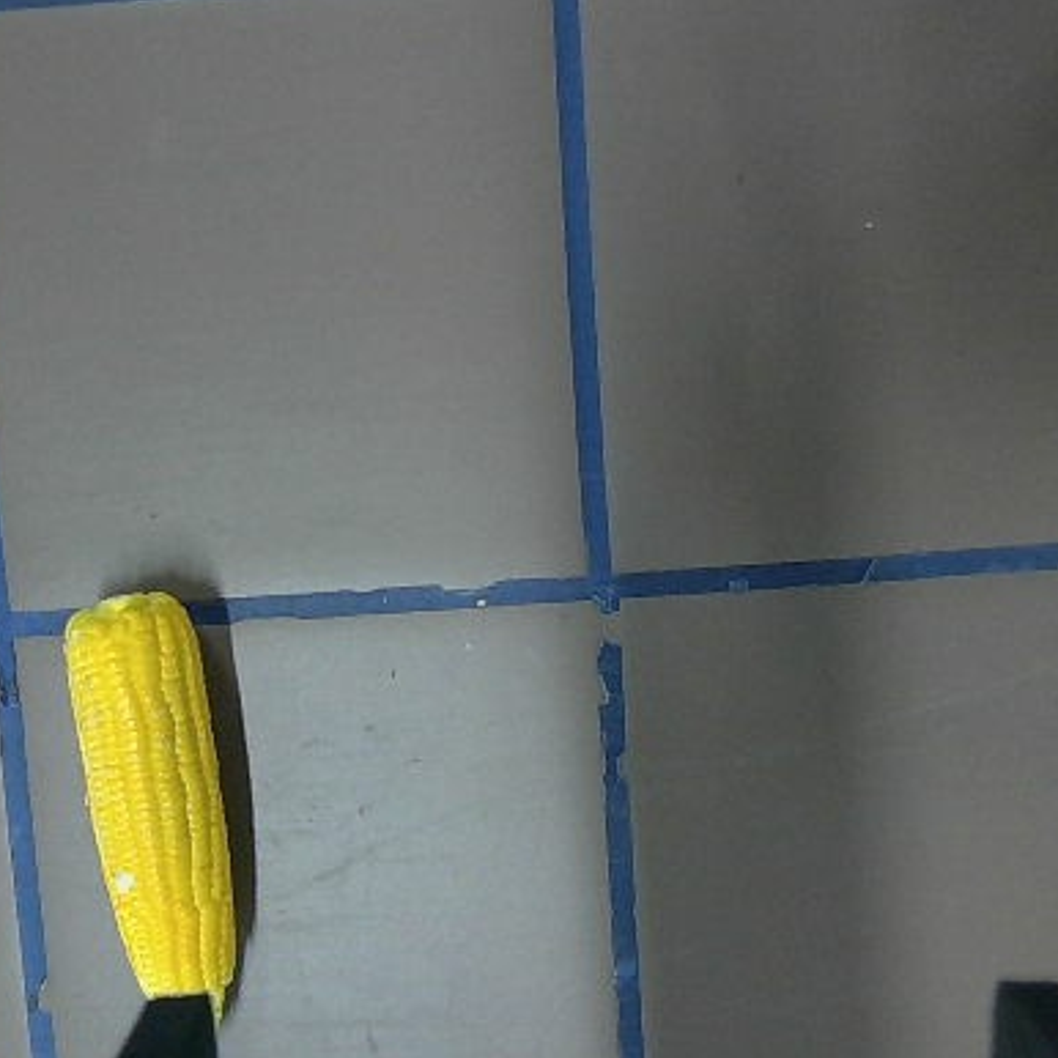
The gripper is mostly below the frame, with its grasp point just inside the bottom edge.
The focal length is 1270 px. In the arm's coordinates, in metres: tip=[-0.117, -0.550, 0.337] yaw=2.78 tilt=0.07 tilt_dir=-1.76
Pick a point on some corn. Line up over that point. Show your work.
Corn: at (157, 826)
Spot straight below the gripper: (544, 664)
Error right in the image ≈ -0.148 m
Error up in the image ≈ -0.054 m
Image right, in the arm's axes = (cos(yaw), sin(yaw)) = (cos(2.78), sin(2.78)) = (-0.935, 0.354)
Image up, in the arm's axes = (-sin(yaw), cos(yaw)) = (-0.354, -0.935)
Move = error right × image right + error up × image up = -0.148 × (-0.935, 0.354) + (-0.054) × (-0.354, -0.935) = (0.157, -0.002) m
Target = tip + move = (-0.117, -0.550) + (0.157, -0.002) = (0.040, -0.552) m
Length of the move = √(0.157² + (-0.002)²) = 0.157 m
Lined up before moving (within 0.02 m)? 0.157 ≥ 0.02, so no
